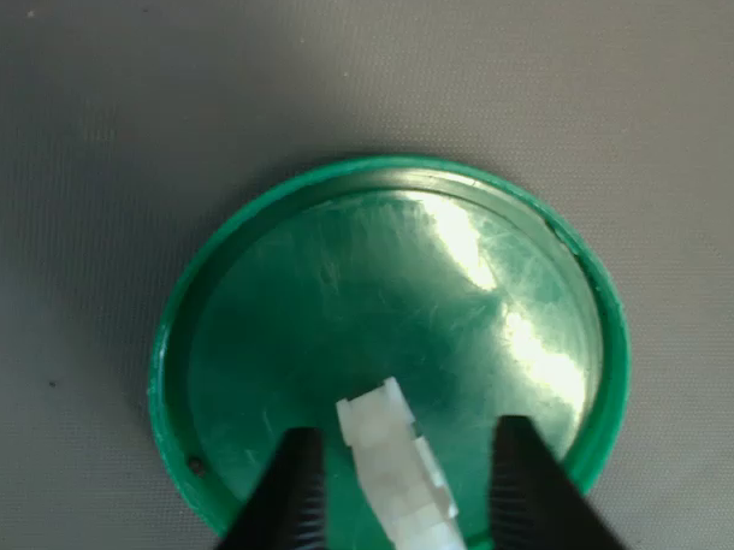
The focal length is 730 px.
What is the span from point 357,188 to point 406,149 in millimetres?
10

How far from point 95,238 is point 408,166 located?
54 millimetres

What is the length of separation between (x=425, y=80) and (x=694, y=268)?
6.0 centimetres

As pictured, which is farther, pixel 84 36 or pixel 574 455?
pixel 574 455

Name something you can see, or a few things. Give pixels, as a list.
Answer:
- ridged white terminal [396,477]

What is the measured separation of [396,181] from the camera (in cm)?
12.2

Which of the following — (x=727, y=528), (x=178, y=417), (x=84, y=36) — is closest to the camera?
(x=84, y=36)

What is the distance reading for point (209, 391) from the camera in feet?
0.44

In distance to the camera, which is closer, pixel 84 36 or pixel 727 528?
pixel 84 36

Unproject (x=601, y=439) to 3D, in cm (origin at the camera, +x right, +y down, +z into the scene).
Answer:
(4.5, 3.2, 14.1)

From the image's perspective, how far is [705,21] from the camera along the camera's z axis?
11.6 centimetres

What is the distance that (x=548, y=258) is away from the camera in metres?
0.13

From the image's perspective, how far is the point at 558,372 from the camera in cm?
13.7

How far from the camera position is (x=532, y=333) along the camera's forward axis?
134mm

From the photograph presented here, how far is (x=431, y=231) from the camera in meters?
0.13

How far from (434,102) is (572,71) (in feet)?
0.07

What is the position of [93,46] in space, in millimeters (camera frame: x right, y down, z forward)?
(-42, -35, 114)

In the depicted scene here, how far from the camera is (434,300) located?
130 millimetres
